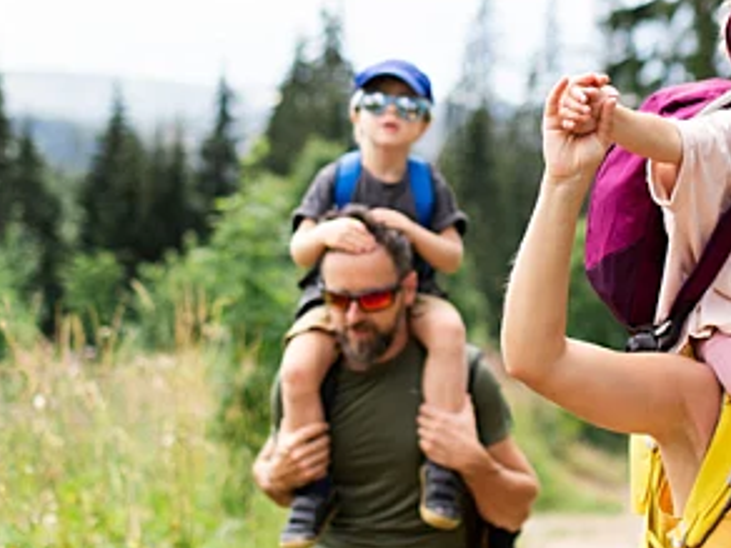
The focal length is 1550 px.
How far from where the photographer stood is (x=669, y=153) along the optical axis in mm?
2425

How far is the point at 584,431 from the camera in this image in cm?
2461

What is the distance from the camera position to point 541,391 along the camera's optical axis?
8.03 feet

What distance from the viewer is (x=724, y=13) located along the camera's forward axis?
2.77 meters

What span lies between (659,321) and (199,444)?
5418 millimetres

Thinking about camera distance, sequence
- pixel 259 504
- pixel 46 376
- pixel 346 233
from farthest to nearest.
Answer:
1. pixel 259 504
2. pixel 46 376
3. pixel 346 233

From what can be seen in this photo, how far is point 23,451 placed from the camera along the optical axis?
6.54 m

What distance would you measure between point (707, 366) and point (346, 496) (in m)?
1.96

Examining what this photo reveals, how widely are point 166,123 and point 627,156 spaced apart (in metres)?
18.1

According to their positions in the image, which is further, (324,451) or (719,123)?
(324,451)

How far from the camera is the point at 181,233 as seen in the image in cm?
1858

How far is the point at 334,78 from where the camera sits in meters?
24.8

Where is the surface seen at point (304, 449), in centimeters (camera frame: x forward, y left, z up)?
(433, 17, -49)

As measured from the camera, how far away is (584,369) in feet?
8.20

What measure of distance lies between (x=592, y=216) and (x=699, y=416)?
42 cm

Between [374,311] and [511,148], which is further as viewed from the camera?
[511,148]

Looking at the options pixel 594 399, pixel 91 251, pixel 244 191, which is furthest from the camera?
pixel 91 251

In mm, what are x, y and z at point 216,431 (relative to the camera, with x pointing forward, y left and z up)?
(8876, 838, -894)

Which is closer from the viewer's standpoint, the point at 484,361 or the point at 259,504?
the point at 484,361

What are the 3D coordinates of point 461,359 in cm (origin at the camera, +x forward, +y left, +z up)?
(441, -28, -24)

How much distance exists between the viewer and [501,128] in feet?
110

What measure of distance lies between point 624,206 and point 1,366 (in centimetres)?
482

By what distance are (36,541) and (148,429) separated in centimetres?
175
